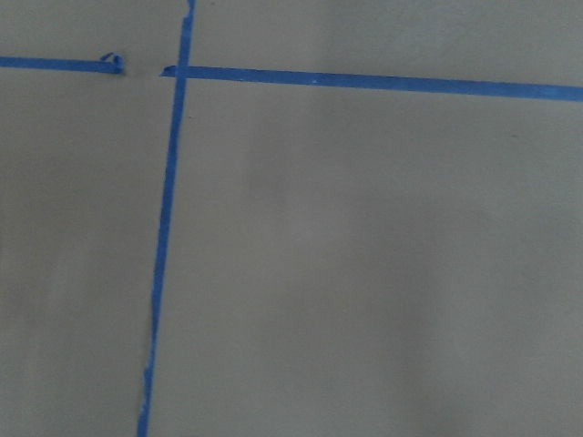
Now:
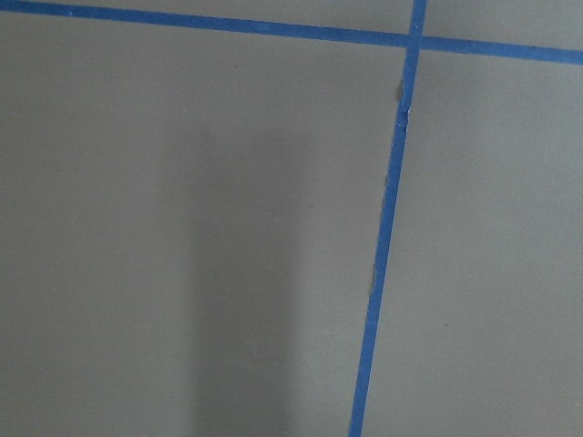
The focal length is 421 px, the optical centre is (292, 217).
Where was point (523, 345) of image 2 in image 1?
out of view
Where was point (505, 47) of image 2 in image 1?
out of view
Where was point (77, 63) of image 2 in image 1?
[323, 134]
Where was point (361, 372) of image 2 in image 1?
out of view
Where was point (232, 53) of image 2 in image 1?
[511, 121]
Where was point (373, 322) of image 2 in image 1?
out of view
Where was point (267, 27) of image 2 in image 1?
[555, 92]
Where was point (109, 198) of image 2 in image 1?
[357, 284]
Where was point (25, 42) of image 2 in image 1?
[264, 113]
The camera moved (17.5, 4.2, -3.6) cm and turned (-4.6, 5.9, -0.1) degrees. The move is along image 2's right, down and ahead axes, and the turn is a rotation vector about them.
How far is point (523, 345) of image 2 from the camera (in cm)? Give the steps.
Match in image 1: out of view, so can't triangulate
Depth by eye ≈ 34.0 cm
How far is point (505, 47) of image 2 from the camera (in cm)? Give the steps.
Match in image 1: out of view, so can't triangulate
Depth by eye ≈ 32.4 cm
